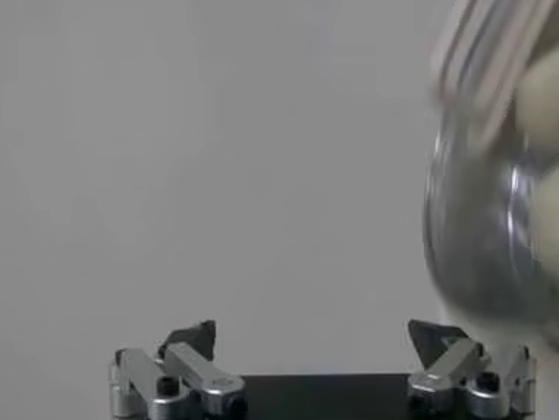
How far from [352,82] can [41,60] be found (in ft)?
1.25

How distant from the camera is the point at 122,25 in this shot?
1.911 feet

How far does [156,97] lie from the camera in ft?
1.97

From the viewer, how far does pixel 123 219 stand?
623mm

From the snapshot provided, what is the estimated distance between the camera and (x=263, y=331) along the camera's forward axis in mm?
611

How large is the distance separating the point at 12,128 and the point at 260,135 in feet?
1.02

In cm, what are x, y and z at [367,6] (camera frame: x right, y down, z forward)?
(10.5, -24.2, 57.9)

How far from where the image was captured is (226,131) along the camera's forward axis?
0.61 metres

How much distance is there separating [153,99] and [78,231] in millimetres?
194

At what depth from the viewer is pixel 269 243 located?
607 millimetres

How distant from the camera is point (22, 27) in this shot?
0.58m

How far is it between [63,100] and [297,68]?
290 mm

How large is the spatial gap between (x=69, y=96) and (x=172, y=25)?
154 mm

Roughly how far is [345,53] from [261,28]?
10.5 centimetres

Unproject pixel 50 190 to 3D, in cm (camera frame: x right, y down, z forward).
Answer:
(-29.3, -2.5, 62.0)

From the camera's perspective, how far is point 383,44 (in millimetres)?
587

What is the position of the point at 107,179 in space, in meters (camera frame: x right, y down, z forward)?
(-0.219, -0.038, 0.618)

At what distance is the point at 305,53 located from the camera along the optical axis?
592 mm
